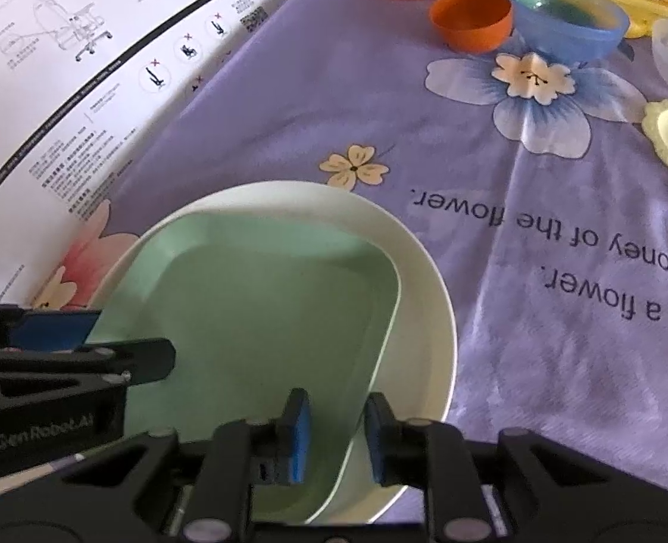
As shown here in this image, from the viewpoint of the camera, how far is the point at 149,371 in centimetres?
16.7

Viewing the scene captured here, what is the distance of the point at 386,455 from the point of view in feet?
0.316

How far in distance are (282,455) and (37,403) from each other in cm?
6.4

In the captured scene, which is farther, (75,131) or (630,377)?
(75,131)

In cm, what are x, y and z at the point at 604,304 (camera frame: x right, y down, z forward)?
(13.2, 1.4, 18.7)

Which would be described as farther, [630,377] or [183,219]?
[183,219]

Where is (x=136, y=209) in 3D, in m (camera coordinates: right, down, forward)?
(-0.136, -0.044, 0.283)

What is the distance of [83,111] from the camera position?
318 millimetres

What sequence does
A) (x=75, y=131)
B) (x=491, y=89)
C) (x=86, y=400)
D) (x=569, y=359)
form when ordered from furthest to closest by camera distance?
1. (x=75, y=131)
2. (x=491, y=89)
3. (x=569, y=359)
4. (x=86, y=400)

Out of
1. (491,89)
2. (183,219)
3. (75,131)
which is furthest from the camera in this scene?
(75,131)

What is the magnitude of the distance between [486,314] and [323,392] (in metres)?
0.087

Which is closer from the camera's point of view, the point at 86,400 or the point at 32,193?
the point at 86,400

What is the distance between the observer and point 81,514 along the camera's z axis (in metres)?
0.051

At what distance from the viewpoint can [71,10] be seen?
304 millimetres

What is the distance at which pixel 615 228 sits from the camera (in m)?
0.208

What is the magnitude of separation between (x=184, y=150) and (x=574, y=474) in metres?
0.308

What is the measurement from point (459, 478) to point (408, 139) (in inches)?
9.16

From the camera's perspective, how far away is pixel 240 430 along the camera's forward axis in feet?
0.293

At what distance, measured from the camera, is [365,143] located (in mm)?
271

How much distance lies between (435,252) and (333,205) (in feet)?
0.185

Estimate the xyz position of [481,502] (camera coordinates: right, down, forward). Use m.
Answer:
(0.024, 0.036, 0.061)

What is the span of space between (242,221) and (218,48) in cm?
29.3

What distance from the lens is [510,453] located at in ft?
0.251
